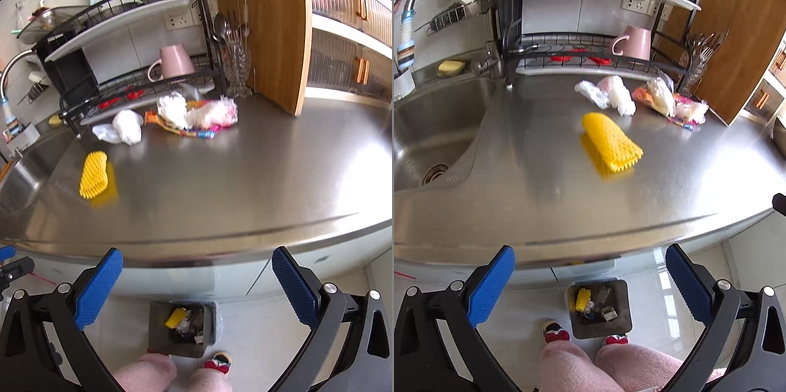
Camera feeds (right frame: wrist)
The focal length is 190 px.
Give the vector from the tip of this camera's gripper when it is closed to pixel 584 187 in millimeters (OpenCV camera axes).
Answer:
(-7, -43, 81)

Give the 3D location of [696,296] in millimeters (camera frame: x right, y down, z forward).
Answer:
(50, 47, 67)

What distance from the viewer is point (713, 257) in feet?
3.326

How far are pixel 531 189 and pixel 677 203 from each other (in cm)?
17.9

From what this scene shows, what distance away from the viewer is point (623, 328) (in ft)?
1.640

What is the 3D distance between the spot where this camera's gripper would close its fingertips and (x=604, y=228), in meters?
0.061

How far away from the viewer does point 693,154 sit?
0.904 ft

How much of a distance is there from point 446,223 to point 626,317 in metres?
0.614

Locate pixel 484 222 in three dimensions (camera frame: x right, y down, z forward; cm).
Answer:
(-11.2, 2.8, 17.4)

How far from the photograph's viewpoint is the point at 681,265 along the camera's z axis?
0.086 m

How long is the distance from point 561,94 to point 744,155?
43.3 cm

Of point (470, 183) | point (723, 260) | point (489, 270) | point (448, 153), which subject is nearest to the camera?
point (489, 270)

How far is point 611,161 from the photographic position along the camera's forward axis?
21.5cm

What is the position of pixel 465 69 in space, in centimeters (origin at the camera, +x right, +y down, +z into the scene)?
(-38.1, -38.5, 36.9)

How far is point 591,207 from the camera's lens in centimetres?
20.1

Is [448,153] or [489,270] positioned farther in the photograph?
[448,153]

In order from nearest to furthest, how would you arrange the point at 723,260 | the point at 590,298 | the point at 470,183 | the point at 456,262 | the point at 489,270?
the point at 489,270, the point at 456,262, the point at 470,183, the point at 590,298, the point at 723,260

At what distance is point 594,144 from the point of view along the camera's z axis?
24.9cm

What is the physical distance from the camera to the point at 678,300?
2.809 feet

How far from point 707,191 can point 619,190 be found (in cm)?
14.4

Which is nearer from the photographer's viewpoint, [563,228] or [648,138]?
[563,228]

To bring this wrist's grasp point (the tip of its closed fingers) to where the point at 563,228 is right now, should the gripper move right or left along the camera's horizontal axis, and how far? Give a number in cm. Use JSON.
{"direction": "left", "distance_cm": 2.8}

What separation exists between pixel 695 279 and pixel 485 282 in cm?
9.8

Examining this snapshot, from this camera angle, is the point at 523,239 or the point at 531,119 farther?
the point at 531,119

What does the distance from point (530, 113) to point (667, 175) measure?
233mm

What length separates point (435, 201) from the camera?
0.173 meters

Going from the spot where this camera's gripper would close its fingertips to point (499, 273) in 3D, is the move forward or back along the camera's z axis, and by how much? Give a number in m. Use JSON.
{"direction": "back", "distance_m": 0.046}
